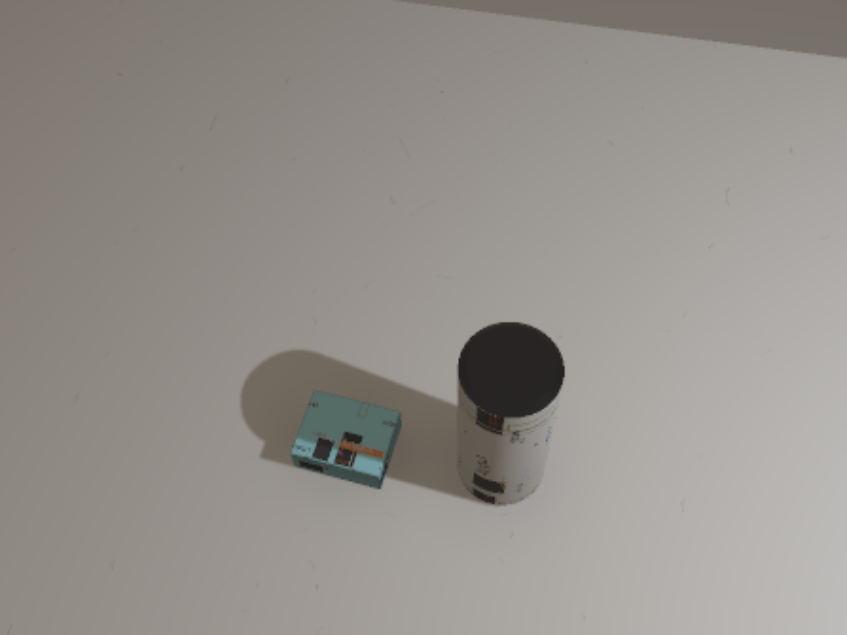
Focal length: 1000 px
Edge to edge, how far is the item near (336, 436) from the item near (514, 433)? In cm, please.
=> 3.9
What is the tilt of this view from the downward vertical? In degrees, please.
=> 30
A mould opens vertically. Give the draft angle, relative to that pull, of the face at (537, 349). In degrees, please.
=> 89
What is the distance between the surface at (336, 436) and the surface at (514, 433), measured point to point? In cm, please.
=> 13.8
